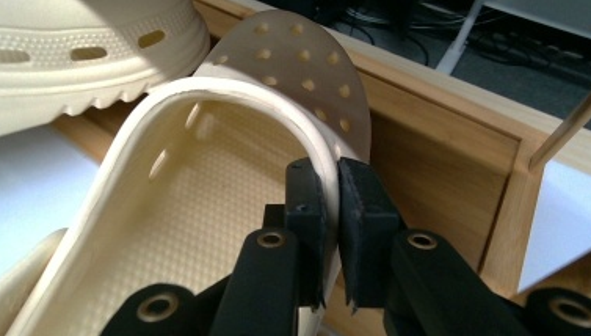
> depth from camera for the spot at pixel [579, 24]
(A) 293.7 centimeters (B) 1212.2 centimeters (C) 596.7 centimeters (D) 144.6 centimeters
(D)
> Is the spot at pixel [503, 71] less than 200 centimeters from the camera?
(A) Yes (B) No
(A)
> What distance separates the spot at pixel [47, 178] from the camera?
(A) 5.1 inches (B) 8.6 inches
(B)
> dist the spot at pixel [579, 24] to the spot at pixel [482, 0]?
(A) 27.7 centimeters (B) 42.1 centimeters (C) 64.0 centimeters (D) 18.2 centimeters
(B)
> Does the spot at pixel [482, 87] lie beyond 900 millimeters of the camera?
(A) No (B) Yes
(B)
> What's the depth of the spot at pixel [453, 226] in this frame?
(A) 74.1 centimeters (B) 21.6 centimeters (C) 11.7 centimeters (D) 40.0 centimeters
(B)
